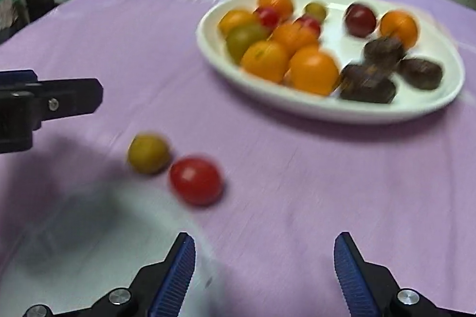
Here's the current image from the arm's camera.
(1) If the two vertical halves of the frame changed places, would the part of the round white plate located at <338, 45> be found to the left of the centre line? Format: JSON
Solution: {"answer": "yes"}
(2) If the goal is to get the round white plate located at <338, 45> nearer the photo's vertical midline, should I tap its left or right side? Format: JSON
Solution: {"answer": "right"}
